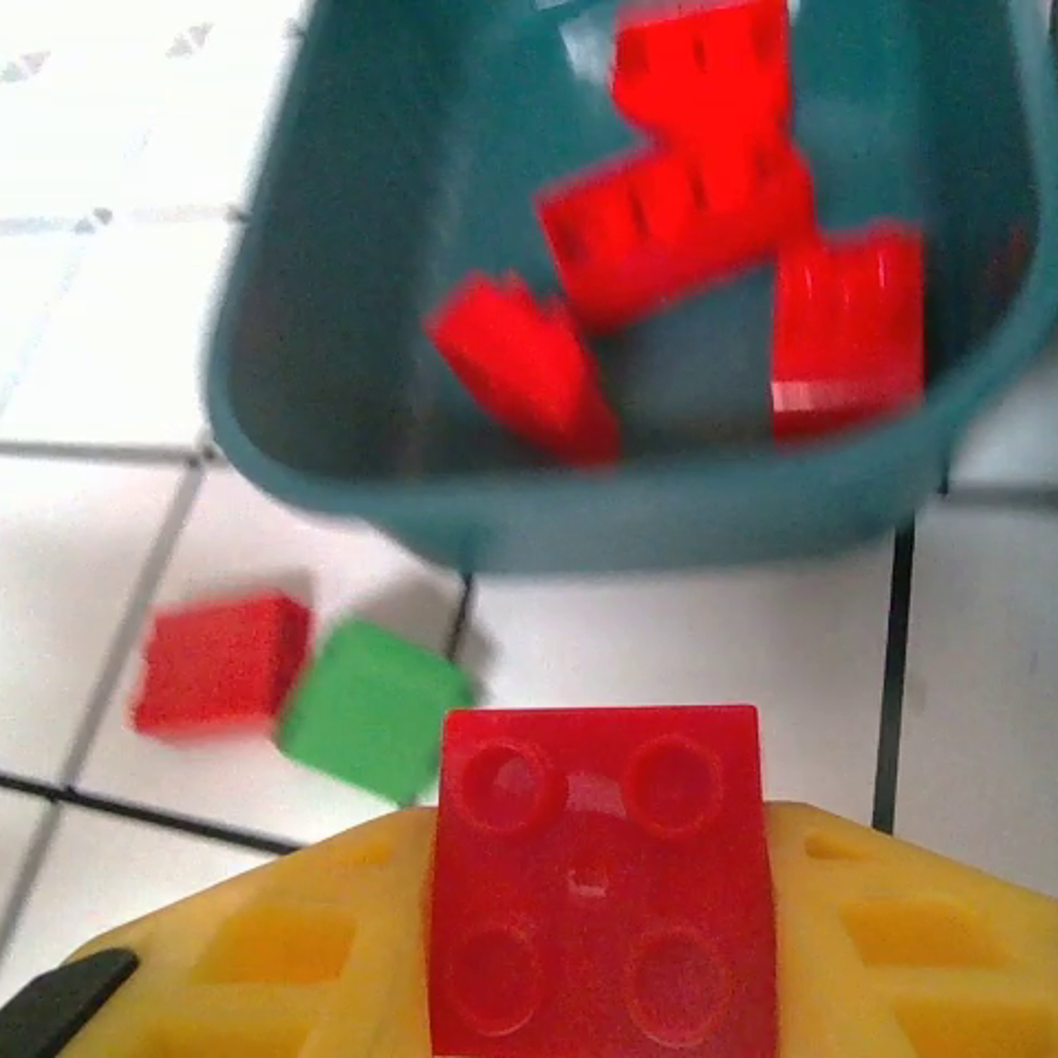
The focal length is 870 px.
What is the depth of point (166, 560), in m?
0.248
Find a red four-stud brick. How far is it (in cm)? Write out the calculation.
Pixel: (600, 869)
Opposite edges: (433, 881), (770, 881)
Size in pixels = 770 - 433 = 337 px
True size ≈ 3.0 cm
Distance = focal length * true size / size in pixels = 870 * 3.0 / 337 = 7.7 cm
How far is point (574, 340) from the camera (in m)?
0.197
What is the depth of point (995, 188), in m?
0.172
